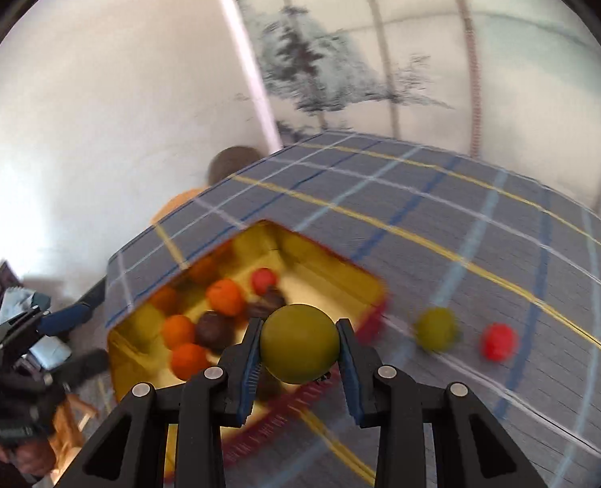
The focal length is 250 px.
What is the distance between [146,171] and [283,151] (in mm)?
1202

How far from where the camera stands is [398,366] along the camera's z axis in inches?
6.56

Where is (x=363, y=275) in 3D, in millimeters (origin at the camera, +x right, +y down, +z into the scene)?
(50, 24, 189)

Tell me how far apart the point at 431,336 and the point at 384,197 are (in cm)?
24.7

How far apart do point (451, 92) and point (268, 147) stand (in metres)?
1.483

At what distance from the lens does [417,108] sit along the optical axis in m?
0.827

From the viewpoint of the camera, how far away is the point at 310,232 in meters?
0.327

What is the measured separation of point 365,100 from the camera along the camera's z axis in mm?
1064

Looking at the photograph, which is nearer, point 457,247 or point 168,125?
point 457,247

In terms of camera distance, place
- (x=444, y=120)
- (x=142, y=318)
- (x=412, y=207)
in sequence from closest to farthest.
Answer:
(x=142, y=318) < (x=412, y=207) < (x=444, y=120)

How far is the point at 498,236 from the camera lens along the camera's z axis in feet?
0.791

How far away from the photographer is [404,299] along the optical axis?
0.215 m

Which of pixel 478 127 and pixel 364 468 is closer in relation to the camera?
pixel 364 468

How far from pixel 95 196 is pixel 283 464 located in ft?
5.675

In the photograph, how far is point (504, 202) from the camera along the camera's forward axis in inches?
11.29

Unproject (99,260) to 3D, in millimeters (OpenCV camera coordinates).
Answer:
(-1395, 85, 1298)

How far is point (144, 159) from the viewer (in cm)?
130.3

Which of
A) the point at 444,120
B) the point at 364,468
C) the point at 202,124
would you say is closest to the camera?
the point at 364,468

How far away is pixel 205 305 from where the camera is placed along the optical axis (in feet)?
0.870

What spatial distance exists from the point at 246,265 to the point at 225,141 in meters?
1.606

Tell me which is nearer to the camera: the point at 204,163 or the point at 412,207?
the point at 412,207

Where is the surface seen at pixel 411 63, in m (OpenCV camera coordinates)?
(0.435, -0.726, 0.710)

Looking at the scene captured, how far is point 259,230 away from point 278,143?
5.671 feet
